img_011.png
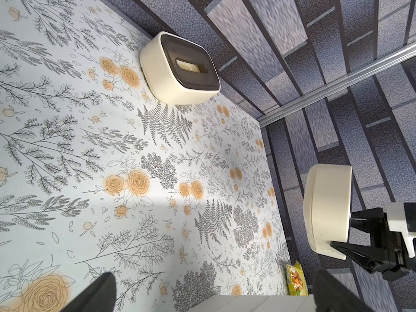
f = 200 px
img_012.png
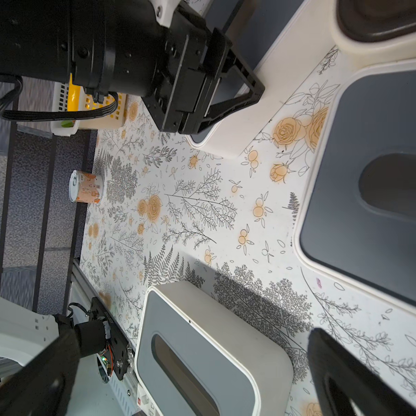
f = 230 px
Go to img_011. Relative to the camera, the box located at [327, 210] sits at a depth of 34.4 cm.
